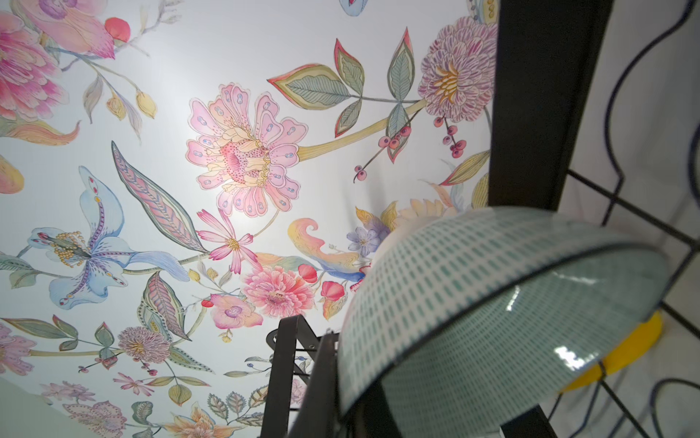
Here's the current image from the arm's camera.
estimated depth of the surface at column 288, row 186 = 12.4 inches.
less depth (the surface at column 350, row 190 vs the surface at column 73, row 394) = The surface at column 350, row 190.
the surface at column 218, row 332 z distance from camera = 17.5 inches.
